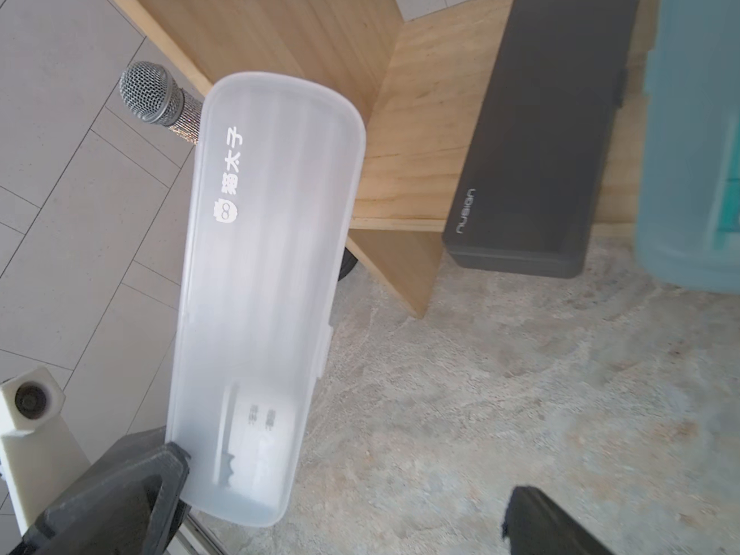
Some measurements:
To line the gripper up with the black case @ [519, 219] in its own frame, it must move 0.027 m up.
The microphone lies ahead of the gripper tips, along the gripper axis, by 0.319 m.
Viewed through the wrist-mounted camera, the microphone is displaced vertically from the gripper's boresight by 0.080 m up.
The remaining forward travel before the fingers are even with the black case @ [519, 219] is 0.130 m.
The lateral offset of the microphone from the gripper fingertips is 0.161 m to the left.
